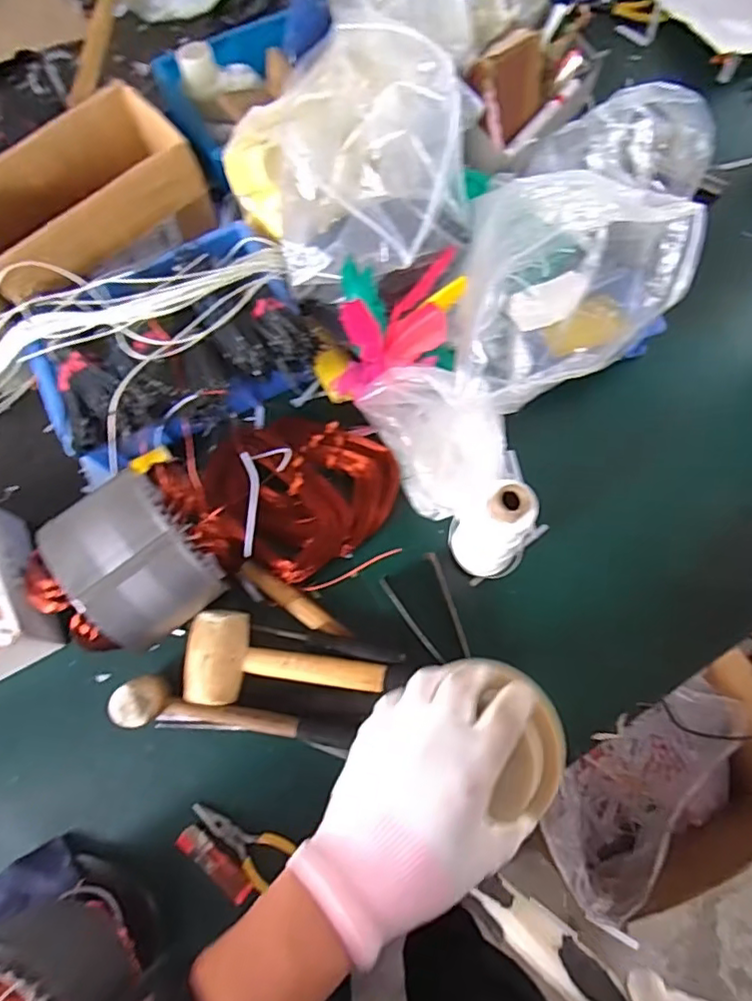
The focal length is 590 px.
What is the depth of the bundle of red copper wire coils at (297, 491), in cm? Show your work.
Edge pixels: (202, 490), (399, 490)
True size ≈ 22.2 cm
Size in the image = 399 - 202 = 197 px
Depth = focal length × true size / size in the image = 590 × 22.2 / 197 = 66.5 cm
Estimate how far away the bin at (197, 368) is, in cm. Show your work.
Edge pixels: (43, 408), (293, 296)
True size ≈ 32.0 cm
Size in the image = √((293 - 43)² + (408 - 296)²) = 274 px
Depth = focal length × true size / size in the image = 590 × 32.0 / 274 = 68.9 cm
